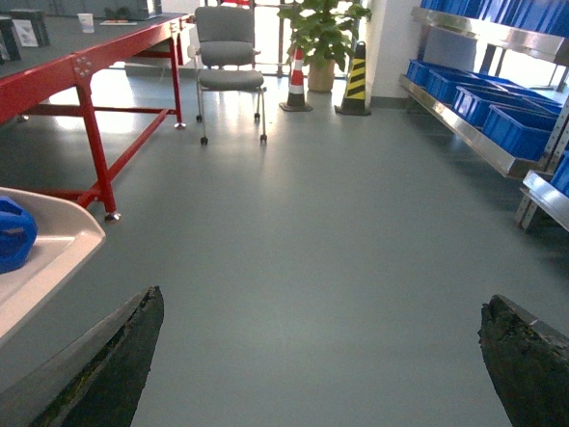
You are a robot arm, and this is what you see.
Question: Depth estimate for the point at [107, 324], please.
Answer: 0.08 m.

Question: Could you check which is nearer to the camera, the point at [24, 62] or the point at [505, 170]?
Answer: The point at [24, 62].

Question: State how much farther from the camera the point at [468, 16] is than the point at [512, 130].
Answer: 0.51 m.

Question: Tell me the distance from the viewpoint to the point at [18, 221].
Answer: 0.29 m.

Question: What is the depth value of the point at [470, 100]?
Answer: 2.46 m.

